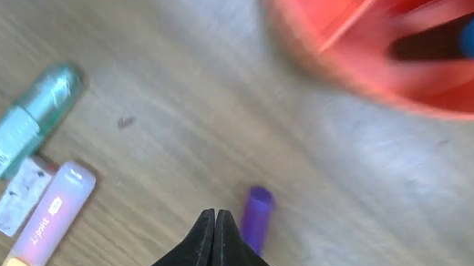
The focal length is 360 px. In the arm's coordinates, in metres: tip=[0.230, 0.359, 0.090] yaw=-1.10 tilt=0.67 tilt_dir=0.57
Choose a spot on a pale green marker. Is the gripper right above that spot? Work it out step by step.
Pale green marker: pixel (29, 121)
Where the gripper would land: (230, 177)
Gap right in the picture ≈ -0.118 m
Gap up in the picture ≈ 0.038 m
Picture right, in the arm's axes = (cos(yaw), sin(yaw)) = (cos(-1.10), sin(-1.10)) = (0.454, -0.891)
Picture up, in the arm's axes = (-sin(yaw), cos(yaw)) = (0.891, 0.454)
Move = gap right × picture right + gap up × picture up = -0.118 × (0.454, -0.891) + 0.038 × (0.891, 0.454) = (-0.020, 0.122) m
New position = tip + move = (0.230, 0.359) + (-0.020, 0.122) = (0.210, 0.481) m
Distance to move = √((-0.020)² + 0.122²) = 0.124 m
Lined up (within 0.02 m)? 0.124 ≥ 0.02, so no
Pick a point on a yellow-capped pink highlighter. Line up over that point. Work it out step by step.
Yellow-capped pink highlighter: pixel (71, 187)
Where the gripper would land: (230, 177)
Gap right in the picture ≈ -0.098 m
Gap up in the picture ≈ -0.003 m
Picture right, in the arm's axes = (cos(yaw), sin(yaw)) = (cos(-1.10), sin(-1.10)) = (0.454, -0.891)
Picture up, in the arm's axes = (-sin(yaw), cos(yaw)) = (0.891, 0.454)
Move = gap right × picture right + gap up × picture up = -0.098 × (0.454, -0.891) + (-0.003) × (0.891, 0.454) = (-0.047, 0.086) m
New position = tip + move = (0.230, 0.359) + (-0.047, 0.086) = (0.183, 0.445) m
Distance to move = √((-0.047)² + 0.086²) = 0.098 m
Lined up before the move (within 0.02 m)? 0.098 ≥ 0.02, so no
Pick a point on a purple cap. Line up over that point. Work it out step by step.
Purple cap: pixel (260, 205)
Where the gripper would land: (230, 177)
Gap right in the picture ≈ 0.017 m
Gap up in the picture ≈ -0.014 m
Picture right, in the arm's axes = (cos(yaw), sin(yaw)) = (cos(-1.10), sin(-1.10)) = (0.454, -0.891)
Picture up, in the arm's axes = (-sin(yaw), cos(yaw)) = (0.891, 0.454)
Move = gap right × picture right + gap up × picture up = 0.017 × (0.454, -0.891) + (-0.014) × (0.891, 0.454) = (-0.005, -0.022) m
New position = tip + move = (0.230, 0.359) + (-0.005, -0.022) = (0.225, 0.337) m
Distance to move = √((-0.005)² + (-0.022)²) = 0.023 m
Lined up before the move (within 0.02 m)? 0.023 ≥ 0.02, so no
